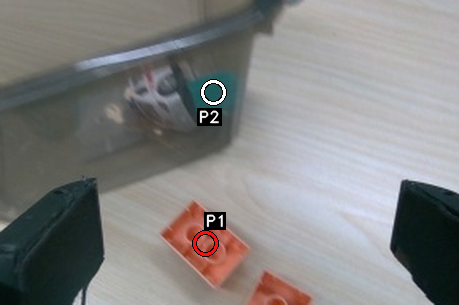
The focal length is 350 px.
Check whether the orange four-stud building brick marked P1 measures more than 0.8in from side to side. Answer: Yes.
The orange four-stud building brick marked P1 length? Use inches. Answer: 1.9in.
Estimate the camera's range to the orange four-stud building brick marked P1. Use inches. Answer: 8.4in.
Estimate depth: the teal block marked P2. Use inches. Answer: 7.4in.
